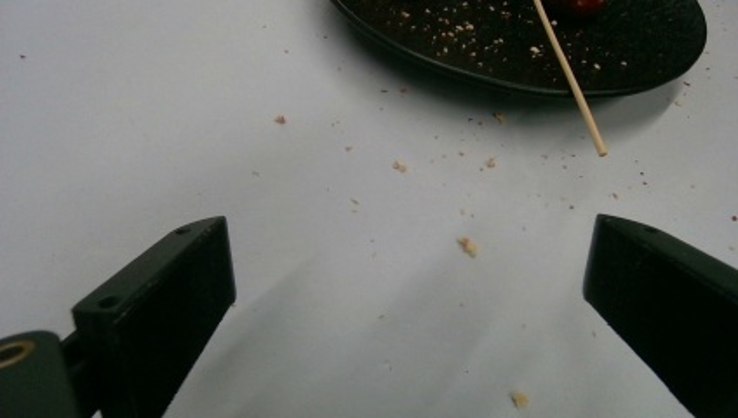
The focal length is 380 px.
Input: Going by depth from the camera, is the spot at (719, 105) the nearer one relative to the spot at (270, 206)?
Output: no
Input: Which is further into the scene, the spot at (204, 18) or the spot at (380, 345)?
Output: the spot at (204, 18)
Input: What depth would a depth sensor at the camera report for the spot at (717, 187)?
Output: 161 mm
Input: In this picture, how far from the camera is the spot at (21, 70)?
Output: 163 mm
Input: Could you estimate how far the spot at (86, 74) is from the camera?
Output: 166 mm
